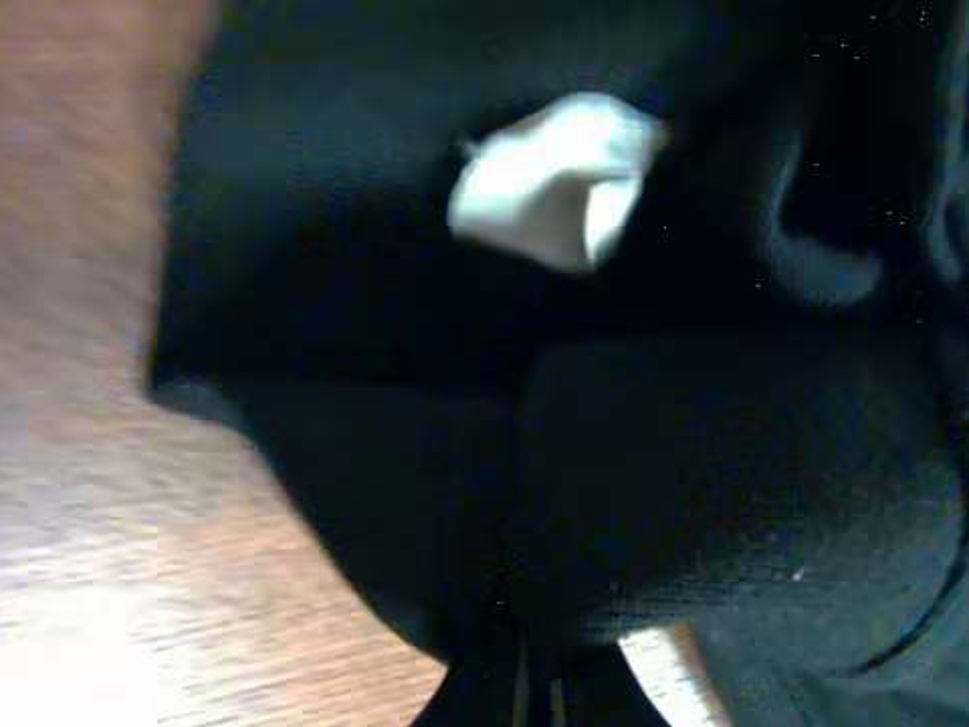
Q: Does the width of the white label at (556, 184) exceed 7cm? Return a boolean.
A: false
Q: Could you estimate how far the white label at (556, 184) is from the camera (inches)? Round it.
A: 4
